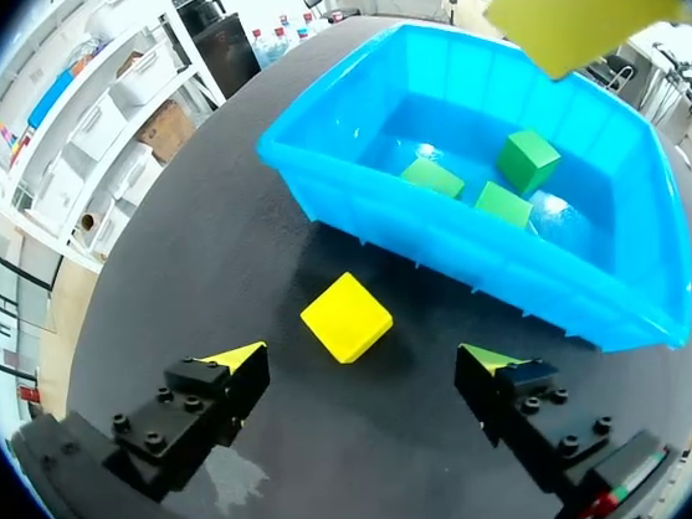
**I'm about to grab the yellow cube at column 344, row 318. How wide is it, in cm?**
3.1 centimeters

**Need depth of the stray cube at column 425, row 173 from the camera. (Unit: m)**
0.130 meters

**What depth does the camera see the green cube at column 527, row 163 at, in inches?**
5.0 inches

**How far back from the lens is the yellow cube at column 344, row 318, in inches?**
4.4 inches

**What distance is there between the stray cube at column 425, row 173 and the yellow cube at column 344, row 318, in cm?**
8.3 centimeters

